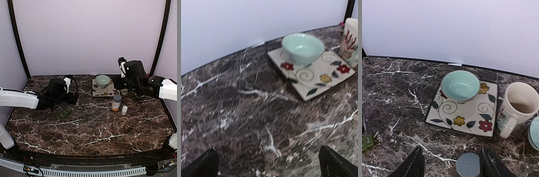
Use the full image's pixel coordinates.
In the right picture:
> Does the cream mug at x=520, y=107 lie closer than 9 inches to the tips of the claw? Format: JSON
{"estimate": false}
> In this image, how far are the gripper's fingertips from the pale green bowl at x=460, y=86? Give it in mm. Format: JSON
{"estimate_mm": 329}
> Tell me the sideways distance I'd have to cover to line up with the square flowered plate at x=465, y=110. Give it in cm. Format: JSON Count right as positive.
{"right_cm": 3.9}
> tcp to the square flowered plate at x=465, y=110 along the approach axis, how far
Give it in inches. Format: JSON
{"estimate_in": 10.3}
